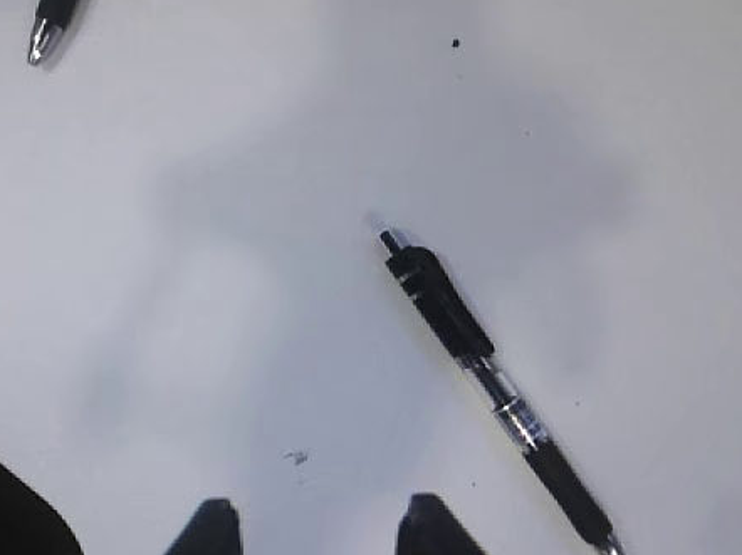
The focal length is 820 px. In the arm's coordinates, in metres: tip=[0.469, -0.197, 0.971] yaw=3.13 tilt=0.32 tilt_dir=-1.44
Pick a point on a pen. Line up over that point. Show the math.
Pen: pixel (415, 267)
Spot straight below the gripper: (327, 366)
Offset right in the picture ≈ 0.032 m
Offset up in the picture ≈ 0.036 m
Picture right, in the arm's axes = (cos(yaw), sin(yaw)) = (cos(3.13), sin(3.13)) = (-1.000, 0.012)
Picture up, in the arm's axes = (-sin(yaw), cos(yaw)) = (-0.012, -1.000)
Move = offset right × picture right + offset up × picture up = 0.032 × (-1.000, 0.012) + 0.036 × (-0.012, -1.000) = (-0.032, -0.036) m
Target = tip + move = (0.469, -0.197) + (-0.032, -0.036) = (0.437, -0.233) m
Distance to move = √((-0.032)² + (-0.036)²) = 0.048 m
Already lined up (within 0.02 m)? 0.048 ≥ 0.02, so no
